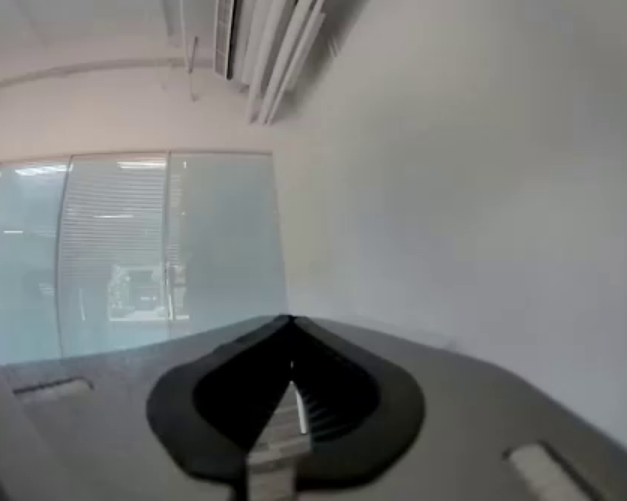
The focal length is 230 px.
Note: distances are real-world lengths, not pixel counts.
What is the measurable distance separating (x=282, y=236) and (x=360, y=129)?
1.12 m

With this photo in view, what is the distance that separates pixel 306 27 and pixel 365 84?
0.56 metres

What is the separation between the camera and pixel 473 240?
0.72 m

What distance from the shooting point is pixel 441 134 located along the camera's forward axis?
2.393 ft

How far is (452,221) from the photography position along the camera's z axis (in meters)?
0.78

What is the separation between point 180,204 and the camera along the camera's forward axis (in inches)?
65.32

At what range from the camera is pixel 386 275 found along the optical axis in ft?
3.87

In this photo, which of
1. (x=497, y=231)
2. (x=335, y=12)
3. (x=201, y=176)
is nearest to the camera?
(x=497, y=231)

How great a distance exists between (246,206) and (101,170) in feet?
4.45

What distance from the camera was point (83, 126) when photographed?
1269 mm

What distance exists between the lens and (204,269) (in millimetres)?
1724

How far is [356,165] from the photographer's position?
1.27 m

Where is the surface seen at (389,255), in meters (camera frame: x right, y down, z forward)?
(0.382, 0.032, 1.142)

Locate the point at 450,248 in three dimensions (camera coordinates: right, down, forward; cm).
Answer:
(51.9, 0.5, 81.1)

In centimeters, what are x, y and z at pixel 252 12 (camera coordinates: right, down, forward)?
(-35.6, -149.9, 92.9)

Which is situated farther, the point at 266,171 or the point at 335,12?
the point at 266,171

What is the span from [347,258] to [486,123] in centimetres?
108.5

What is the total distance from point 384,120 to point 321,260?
3.765 ft

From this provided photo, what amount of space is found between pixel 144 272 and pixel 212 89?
1856 millimetres

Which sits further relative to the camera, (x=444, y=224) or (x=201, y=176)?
(x=201, y=176)

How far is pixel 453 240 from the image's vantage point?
0.79 meters

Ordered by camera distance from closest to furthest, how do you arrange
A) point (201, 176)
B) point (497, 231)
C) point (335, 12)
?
point (497, 231) → point (335, 12) → point (201, 176)
